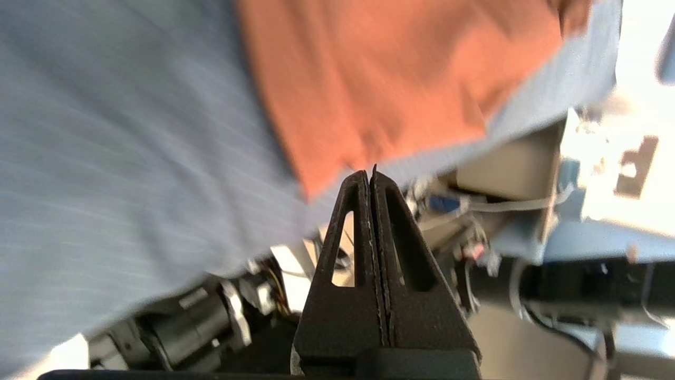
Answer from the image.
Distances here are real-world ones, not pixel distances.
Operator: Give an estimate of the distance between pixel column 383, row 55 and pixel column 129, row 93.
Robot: ~0.133 m
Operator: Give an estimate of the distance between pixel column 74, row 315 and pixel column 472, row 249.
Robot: ~0.512 m
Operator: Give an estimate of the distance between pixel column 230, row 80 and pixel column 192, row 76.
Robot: ~0.018 m
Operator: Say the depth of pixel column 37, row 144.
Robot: ~0.107 m
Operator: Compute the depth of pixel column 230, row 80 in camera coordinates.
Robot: ~0.152 m
